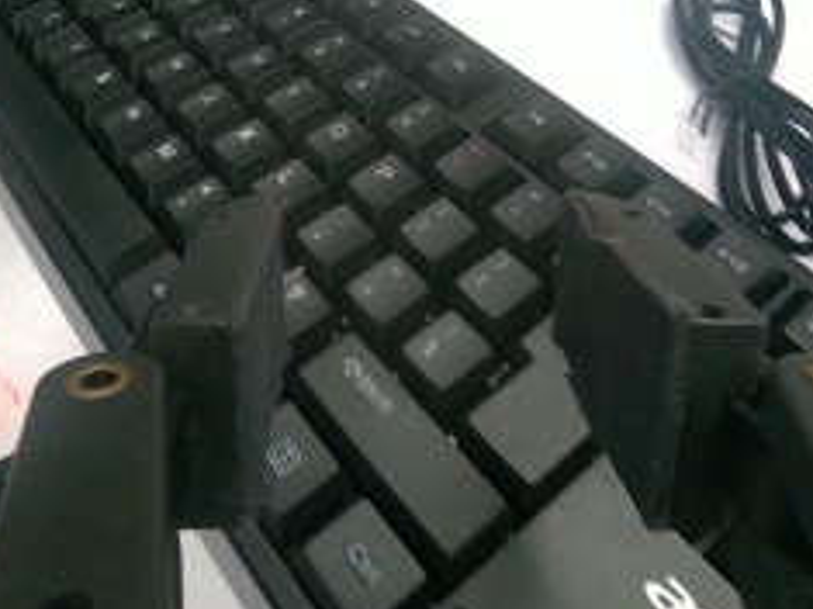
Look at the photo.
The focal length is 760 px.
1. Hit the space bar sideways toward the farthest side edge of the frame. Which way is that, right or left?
right
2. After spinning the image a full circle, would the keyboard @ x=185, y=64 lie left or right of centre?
left
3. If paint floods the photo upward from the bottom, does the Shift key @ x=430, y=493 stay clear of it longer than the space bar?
no
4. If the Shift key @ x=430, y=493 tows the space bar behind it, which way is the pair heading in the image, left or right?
right
